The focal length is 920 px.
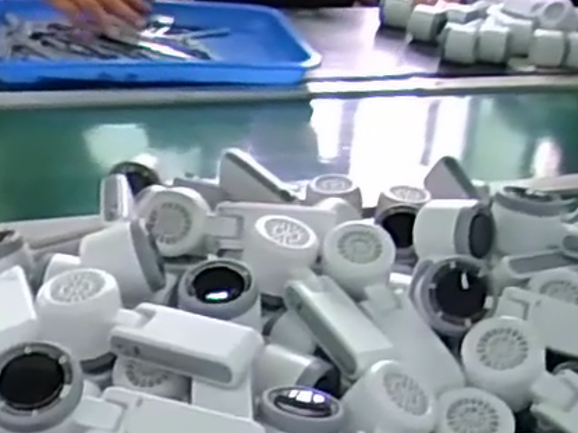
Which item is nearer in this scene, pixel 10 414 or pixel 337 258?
pixel 10 414

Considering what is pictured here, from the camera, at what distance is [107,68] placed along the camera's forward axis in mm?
1244

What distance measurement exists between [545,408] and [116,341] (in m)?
0.302

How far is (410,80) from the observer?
1.378 metres

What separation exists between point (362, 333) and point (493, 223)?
177mm

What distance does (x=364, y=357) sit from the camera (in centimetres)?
65.6

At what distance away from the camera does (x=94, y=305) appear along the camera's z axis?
64.9cm

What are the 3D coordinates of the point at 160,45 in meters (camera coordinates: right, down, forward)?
(-0.187, -0.251, 1.350)

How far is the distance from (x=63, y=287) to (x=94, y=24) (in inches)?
28.53

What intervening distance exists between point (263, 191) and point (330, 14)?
2.903 feet

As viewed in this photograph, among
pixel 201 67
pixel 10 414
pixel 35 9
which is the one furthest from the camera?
pixel 35 9

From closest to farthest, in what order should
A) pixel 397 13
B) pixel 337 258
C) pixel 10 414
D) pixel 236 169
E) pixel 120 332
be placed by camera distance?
pixel 10 414
pixel 120 332
pixel 337 258
pixel 236 169
pixel 397 13

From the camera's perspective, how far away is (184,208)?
767mm

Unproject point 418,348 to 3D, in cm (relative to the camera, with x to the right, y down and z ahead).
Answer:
(9.6, 9.8, 68.0)

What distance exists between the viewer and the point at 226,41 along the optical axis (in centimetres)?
144.6

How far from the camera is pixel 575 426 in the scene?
2.059 ft

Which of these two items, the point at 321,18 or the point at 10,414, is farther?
the point at 321,18

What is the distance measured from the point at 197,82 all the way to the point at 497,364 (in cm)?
73.3

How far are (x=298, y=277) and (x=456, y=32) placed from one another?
826 millimetres

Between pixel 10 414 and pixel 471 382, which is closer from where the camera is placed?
pixel 10 414

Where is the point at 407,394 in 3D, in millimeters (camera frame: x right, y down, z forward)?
(80, 120, 617)

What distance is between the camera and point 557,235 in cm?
76.6

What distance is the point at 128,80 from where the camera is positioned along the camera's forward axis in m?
1.252
